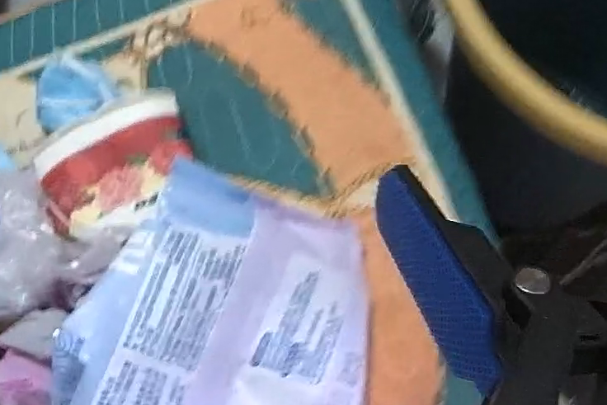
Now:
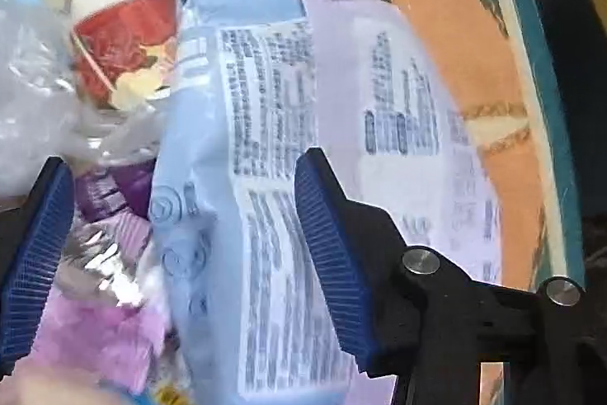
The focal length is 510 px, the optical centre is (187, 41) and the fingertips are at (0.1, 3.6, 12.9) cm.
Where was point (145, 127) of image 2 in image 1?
[106, 251]
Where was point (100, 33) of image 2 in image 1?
[55, 184]
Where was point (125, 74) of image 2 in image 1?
[75, 211]
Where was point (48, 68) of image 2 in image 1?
[32, 218]
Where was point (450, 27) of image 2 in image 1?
[338, 111]
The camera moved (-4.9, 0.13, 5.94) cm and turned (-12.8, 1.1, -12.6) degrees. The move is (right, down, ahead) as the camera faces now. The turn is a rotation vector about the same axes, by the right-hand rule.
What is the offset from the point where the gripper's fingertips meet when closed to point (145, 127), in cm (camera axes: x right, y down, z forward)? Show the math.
Same point in image 1: (106, 251)
Lens distortion: too large to triangulate
Estimated depth ≈ 17.9 cm
Right of the camera = (x − centre x) × depth ÷ focal length = (145 − 187) × 17.9 ÷ 510 = -1.5 cm
Down from the camera = (y − centre y) × depth ÷ focal length = (127 − 41) × 17.9 ÷ 510 = 3.0 cm
From the fingertips = (right, down, depth) − fingertips = (-1.5, 3.0, 17.9) − (0.1, 3.6, 12.9) = (-1.6, -0.6, 5.0) cm
Between the fingers? no
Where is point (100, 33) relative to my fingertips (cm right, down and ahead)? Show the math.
Same point in image 1: (55, 184)
Lens distortion: too large to triangulate
Estimated depth ≈ 21.1 cm
Right of the camera = (x − centre x) × depth ÷ focal length = (100 − 187) × 21.1 ÷ 510 = -3.6 cm
Down from the camera = (y − centre y) × depth ÷ focal length = (33 − 41) × 21.1 ÷ 510 = -0.3 cm
From the fingertips = (right, down, depth) − fingertips = (-3.6, -0.3, 21.1) − (0.1, 3.6, 12.9) = (-3.7, -3.9, 8.2) cm
Between the fingers? no
